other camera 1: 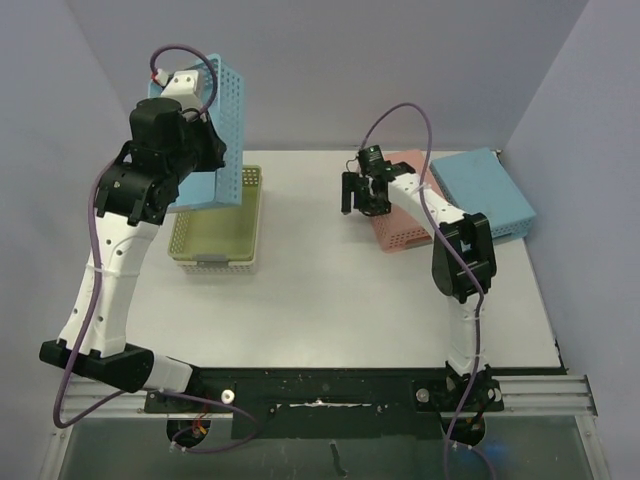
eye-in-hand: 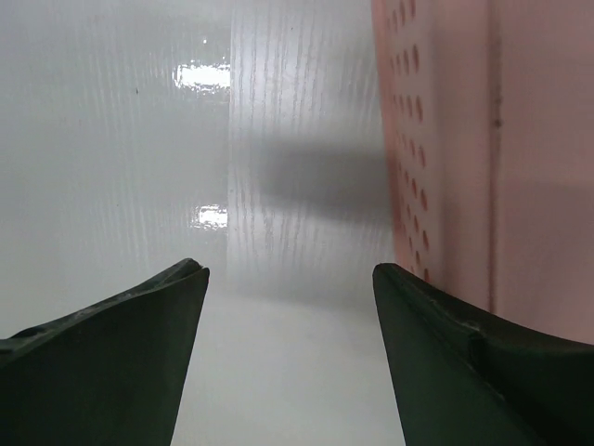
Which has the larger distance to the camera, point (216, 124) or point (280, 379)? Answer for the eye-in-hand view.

point (280, 379)

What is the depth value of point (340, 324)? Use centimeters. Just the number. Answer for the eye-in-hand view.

21.0

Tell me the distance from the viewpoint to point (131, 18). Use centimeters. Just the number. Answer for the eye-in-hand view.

16.1

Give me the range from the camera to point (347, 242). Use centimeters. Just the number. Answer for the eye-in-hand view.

18.9

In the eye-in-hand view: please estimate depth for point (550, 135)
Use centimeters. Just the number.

15.7

